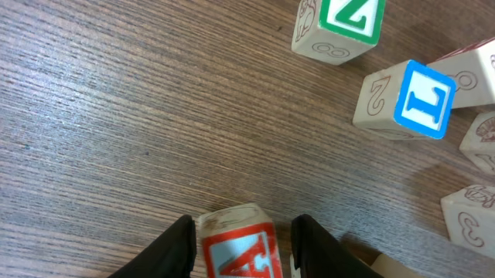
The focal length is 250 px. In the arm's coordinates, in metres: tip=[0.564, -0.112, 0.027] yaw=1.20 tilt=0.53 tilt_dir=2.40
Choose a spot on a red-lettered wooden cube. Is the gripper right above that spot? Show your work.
Red-lettered wooden cube: at (237, 238)
Spot straight below the gripper: (245, 226)
Offset right in the picture ≈ -0.003 m
Offset up in the picture ≈ -0.003 m
Picture right, in the arm's axes = (cos(yaw), sin(yaw)) = (cos(1.20), sin(1.20)) = (0.362, 0.932)
Picture up, in the arm's axes = (-sin(yaw), cos(yaw)) = (-0.932, 0.362)
Move = offset right × picture right + offset up × picture up = -0.003 × (0.362, 0.932) + (-0.003) × (-0.932, 0.362) = (0.002, -0.004) m
Goal = tip + move = (0.564, -0.112) + (0.002, -0.004) = (0.566, -0.116) m
Distance to move = √(0.002² + (-0.004)²) = 0.004 m
Lined up (within 0.02 m)? 0.004 < 0.02, so yes
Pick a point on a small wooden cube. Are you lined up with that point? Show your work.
Small wooden cube: at (468, 208)
Spot straight below the gripper: (245, 226)
Offset right in the picture ≈ 0.132 m
Offset up in the picture ≈ -0.002 m
Picture right, in the arm's axes = (cos(yaw), sin(yaw)) = (cos(1.20), sin(1.20)) = (0.362, 0.932)
Picture up, in the arm's axes = (-sin(yaw), cos(yaw)) = (-0.932, 0.362)
Move = offset right × picture right + offset up × picture up = 0.132 × (0.362, 0.932) + (-0.002) × (-0.932, 0.362) = (0.050, 0.122) m
Goal = tip + move = (0.564, -0.112) + (0.050, 0.122) = (0.614, 0.010) m
Distance to move = √(0.050² + 0.122²) = 0.132 m
Lined up (within 0.02 m)? 0.132 ≥ 0.02, so no
